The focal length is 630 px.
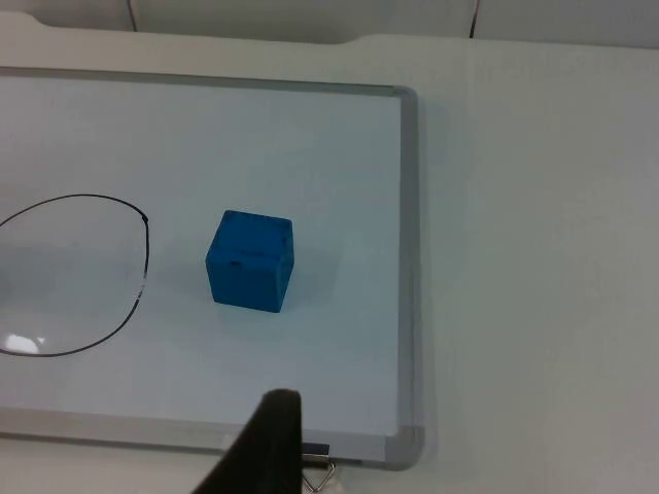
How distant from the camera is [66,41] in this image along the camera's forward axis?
2.304ft

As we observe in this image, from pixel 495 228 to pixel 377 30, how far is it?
32.9 centimetres

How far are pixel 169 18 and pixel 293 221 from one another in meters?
0.375

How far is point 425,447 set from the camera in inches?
15.71

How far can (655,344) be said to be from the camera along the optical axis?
0.449 meters

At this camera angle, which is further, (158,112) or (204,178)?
(158,112)

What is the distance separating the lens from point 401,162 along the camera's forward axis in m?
0.567

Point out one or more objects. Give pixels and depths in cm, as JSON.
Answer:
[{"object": "blue cube", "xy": [249, 260], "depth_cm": 42.4}]

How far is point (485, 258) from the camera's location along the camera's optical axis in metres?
0.500

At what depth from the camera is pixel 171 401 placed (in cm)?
41.5

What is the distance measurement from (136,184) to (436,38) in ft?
1.237

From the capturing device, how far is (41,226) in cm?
51.6

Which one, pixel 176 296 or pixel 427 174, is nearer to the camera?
pixel 176 296

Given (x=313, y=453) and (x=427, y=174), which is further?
(x=427, y=174)

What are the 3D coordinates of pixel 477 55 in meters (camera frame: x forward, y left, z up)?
(0.687, -0.162, 0.228)

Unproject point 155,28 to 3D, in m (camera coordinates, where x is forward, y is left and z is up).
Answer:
(0.757, 0.206, 0.284)

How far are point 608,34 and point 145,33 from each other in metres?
0.517

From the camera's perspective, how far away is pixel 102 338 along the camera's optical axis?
44.7 centimetres
